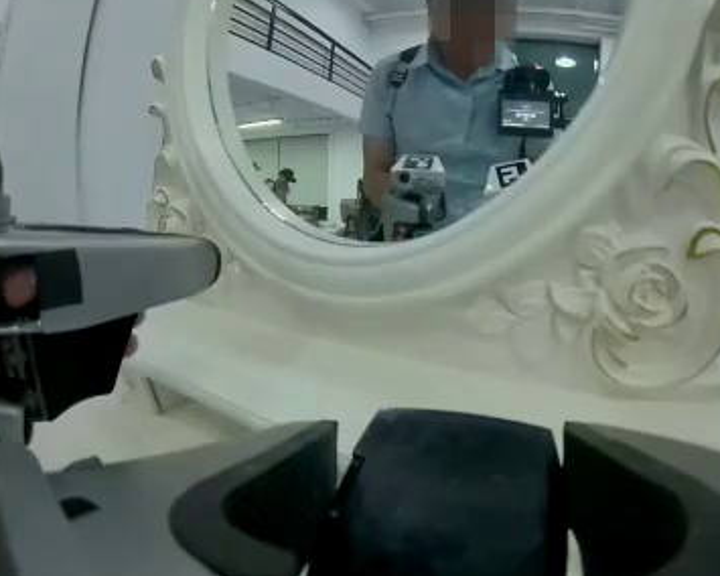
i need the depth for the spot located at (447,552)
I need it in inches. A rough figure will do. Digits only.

3

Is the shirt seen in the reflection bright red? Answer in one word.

No

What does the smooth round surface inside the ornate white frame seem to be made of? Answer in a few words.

Reflective glass

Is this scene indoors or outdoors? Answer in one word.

Indoors

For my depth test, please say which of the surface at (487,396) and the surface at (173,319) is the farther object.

surface at (173,319)

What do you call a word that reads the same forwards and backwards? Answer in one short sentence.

It is called a palindrome.

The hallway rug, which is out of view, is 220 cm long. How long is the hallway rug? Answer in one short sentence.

The hallway rug is 220 cm long.

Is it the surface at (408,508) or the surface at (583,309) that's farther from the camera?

surface at (583,309)

